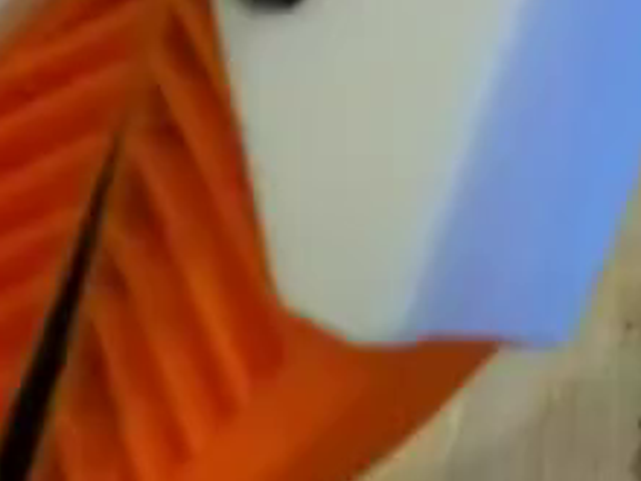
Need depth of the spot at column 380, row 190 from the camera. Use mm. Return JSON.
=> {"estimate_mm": 95}
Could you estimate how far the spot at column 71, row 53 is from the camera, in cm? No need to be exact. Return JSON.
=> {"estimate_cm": 13}
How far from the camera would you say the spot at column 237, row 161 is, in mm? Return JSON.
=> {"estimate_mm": 116}
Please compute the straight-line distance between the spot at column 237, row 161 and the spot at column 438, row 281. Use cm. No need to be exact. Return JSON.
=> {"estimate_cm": 3}
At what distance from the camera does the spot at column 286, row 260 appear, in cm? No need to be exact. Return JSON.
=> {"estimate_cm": 10}
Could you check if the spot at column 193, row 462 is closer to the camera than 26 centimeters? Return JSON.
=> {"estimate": true}
